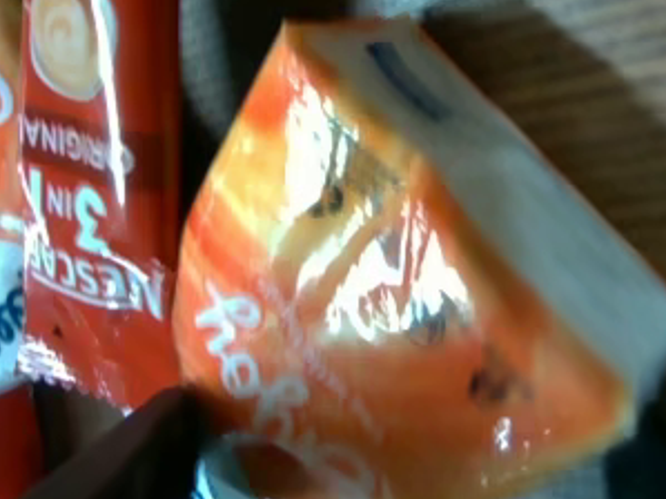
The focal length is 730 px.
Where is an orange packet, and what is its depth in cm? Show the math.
Pixel: (390, 317)
Opposite edges: (217, 156), (532, 487)
Size in pixels = sqrt((532 - 217)^2 + (487 - 156)^2) = 457 px
Actual size ≈ 4.8 cm
Distance = focal length * actual size / size in pixels = 730 * 4.8 / 457 = 7.7 cm
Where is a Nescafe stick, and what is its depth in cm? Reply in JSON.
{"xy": [99, 92], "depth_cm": 9.1}
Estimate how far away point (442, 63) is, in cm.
8.9
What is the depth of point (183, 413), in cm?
8.7
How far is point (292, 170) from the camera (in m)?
0.076
